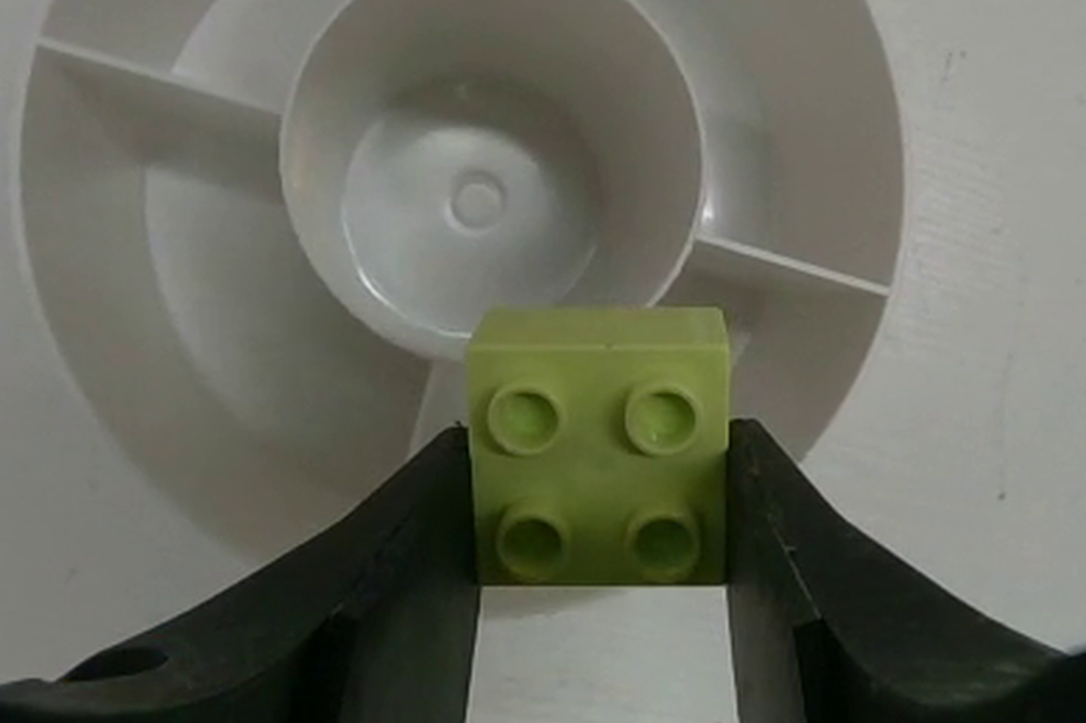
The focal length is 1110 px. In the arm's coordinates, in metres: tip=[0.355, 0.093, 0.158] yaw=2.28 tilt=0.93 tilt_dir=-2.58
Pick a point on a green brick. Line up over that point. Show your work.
Green brick: pixel (598, 403)
Spot straight below the gripper: (606, 449)
Gap right in the image: about -0.004 m
Gap up in the image: about 0.006 m
Image right, in the arm's axes = (cos(yaw), sin(yaw)) = (cos(2.28), sin(2.28)) = (-0.651, 0.759)
Image up, in the arm's axes = (-sin(yaw), cos(yaw)) = (-0.759, -0.651)
Move = gap right * image right + gap up * image up = -0.004 * (-0.651, 0.759) + 0.006 * (-0.759, -0.651) = (-0.002, -0.007) m
Target = tip + move = (0.355, 0.093) + (-0.002, -0.007) = (0.353, 0.086) m
Length of the move = sqrt((-0.002)^2 + (-0.007)^2) = 0.007 m
Lined up already (within 0.02 m)? 0.007 < 0.02, so yes
